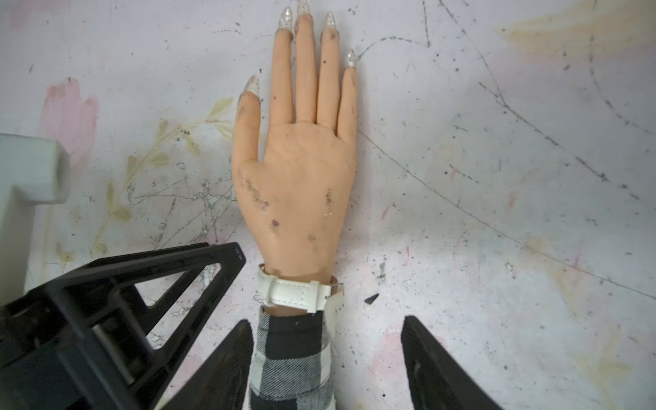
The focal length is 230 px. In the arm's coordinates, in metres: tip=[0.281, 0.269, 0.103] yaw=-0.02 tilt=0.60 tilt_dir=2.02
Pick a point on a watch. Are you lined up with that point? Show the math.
Watch: pixel (291, 292)
Spot straight below the gripper: (359, 278)
Error right in the image ~ -0.035 m
Error up in the image ~ -0.001 m
Image right, in the arm's axes = (cos(yaw), sin(yaw)) = (cos(-0.02), sin(-0.02)) = (1.000, -0.020)
Image up, in the arm's axes = (-sin(yaw), cos(yaw)) = (0.020, 1.000)
Move = error right * image right + error up * image up = -0.035 * (1.000, -0.020) + (-0.001) * (0.020, 1.000) = (-0.035, 0.000) m
Target = tip + move = (0.281, 0.269) + (-0.035, 0.000) = (0.246, 0.269) m
Length of the move = sqrt((-0.035)**2 + 0.000**2) = 0.035 m
Lined up (within 0.02 m)? 0.035 >= 0.02, so no
